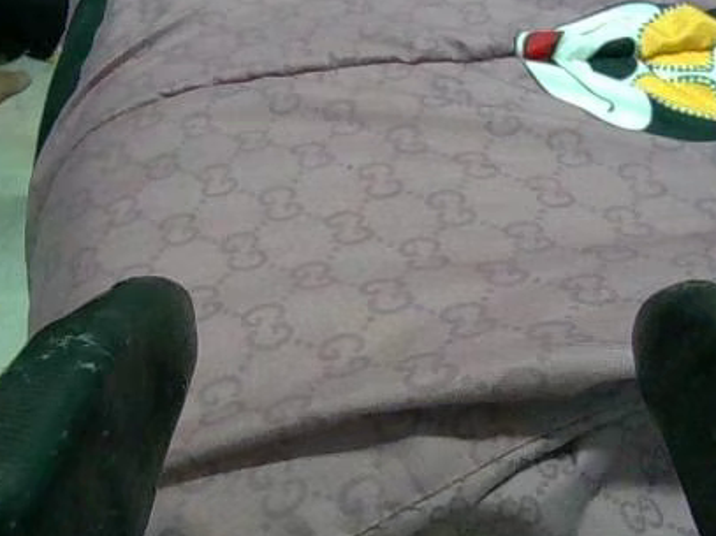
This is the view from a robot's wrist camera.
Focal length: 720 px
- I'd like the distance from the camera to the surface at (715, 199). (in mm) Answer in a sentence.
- The surface at (715, 199) is at a depth of 227 mm.
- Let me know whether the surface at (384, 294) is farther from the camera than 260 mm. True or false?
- False.
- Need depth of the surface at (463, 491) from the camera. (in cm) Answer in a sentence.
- The camera is separated from the surface at (463, 491) by 16.9 cm.
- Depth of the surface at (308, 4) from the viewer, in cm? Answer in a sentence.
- The distance from the camera to the surface at (308, 4) is 32.4 cm.
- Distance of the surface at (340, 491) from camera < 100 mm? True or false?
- False.
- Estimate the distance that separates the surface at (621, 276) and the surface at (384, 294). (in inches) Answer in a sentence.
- The 3D distance between the surface at (621, 276) and the surface at (384, 294) comes to 2.5 in.
